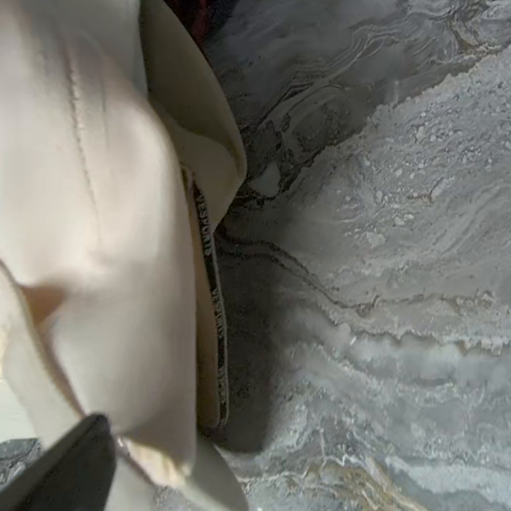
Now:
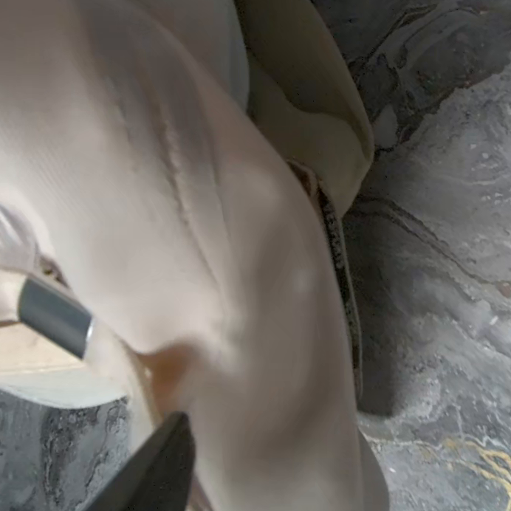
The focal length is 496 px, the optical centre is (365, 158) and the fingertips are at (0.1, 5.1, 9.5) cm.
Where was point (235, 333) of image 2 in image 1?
[107, 256]
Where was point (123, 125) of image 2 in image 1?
[44, 65]
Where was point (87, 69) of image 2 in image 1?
[24, 29]
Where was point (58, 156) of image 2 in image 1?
out of view
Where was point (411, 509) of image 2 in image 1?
out of view
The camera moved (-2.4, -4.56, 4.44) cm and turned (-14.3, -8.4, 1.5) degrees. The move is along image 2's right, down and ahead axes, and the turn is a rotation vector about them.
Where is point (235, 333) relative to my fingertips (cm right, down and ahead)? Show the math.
Same point in image 1: (107, 256)
Lens distortion: small
Without the rotation = (107, 256) rotated by (14.3, 8.4, -1.5) degrees = (198, 134)
Shift in y = 134 - 333 = -199 px
Pixels from centre = 134 - 158 = -24 px
Depth = (focal length * move down - pixels from centre * move ahead) / shift = (496 * (-4.56) - (-24) * 4.44) / (-199) = (-2261.76 - (-106.56)) / (-199) = -2155.2 / (-199) = 10.8 cm
Right of the camera: about -2.8 cm
Down from the camera: about 3.5 cm
Offset = (right, down, depth) - fingertips = (-2.8, 3.5, 10.8) - (0.1, 5.1, 9.5) = (-2.9, -1.6, 1.3) cm
Between the fingers? no
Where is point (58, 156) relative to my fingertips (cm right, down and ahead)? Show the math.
Same point in image 1: out of view, so can't triangulate
Depth by eye: about 9.6 cm
Right of the camera = (x - centre x) * depth / focal length = (58 - 365) * 9.6 / 496 = -5.9 cm
Down from the camera = (y - centre y) * depth / focal length = (156 - 158) * 9.6 / 496 = 0.0 cm
Offset = (right, down, depth) - fingertips = (-5.9, 0.0, 9.6) - (0.1, 5.1, 9.5) = (-6.0, -5.1, 0.1) cm
Between the fingers? no
